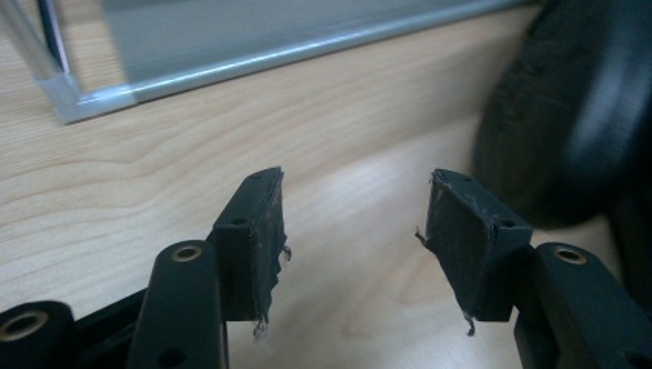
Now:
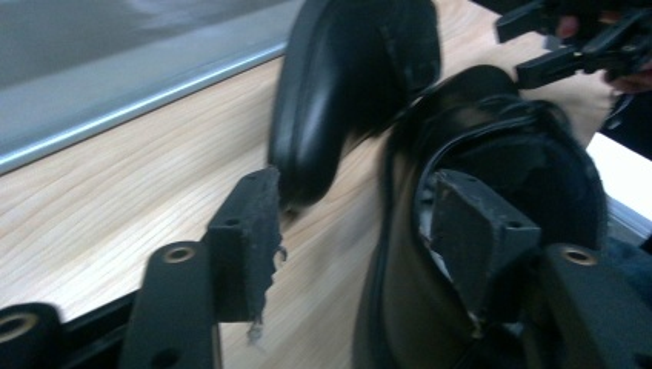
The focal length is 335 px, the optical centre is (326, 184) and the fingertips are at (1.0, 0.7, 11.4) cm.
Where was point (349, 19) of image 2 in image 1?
out of view
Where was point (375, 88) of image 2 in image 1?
out of view
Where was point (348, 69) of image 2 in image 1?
out of view
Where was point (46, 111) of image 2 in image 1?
[215, 33]
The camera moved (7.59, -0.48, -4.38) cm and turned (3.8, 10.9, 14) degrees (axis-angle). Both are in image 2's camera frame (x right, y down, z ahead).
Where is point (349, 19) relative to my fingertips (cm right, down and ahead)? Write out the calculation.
Same point in image 1: out of view, so can't triangulate
Depth by eye ≈ 19.6 cm
Right of the camera ≈ 1.4 cm
Down from the camera ≈ -9.8 cm
Offset = (right, down, depth) − fingertips = (1.4, -9.8, 19.6) − (1.0, 0.7, 11.4) = (0.4, -10.5, 8.2) cm
Would the fingertips close on that exact spot? no
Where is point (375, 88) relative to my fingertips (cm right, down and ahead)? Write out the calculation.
Same point in image 1: out of view, so can't triangulate
Depth by eye ≈ 22.5 cm
Right of the camera = (x − centre x) × depth / focal length = (375 − 326) × 22.5 / 335 = 3.3 cm
Down from the camera = (y − centre y) × depth / focal length = (88 − 184) × 22.5 / 335 = -6.4 cm
Offset = (right, down, depth) − fingertips = (3.3, -6.4, 22.5) − (1.0, 0.7, 11.4) = (2.3, -7.1, 11.1) cm
Would the fingertips close on that exact spot? no
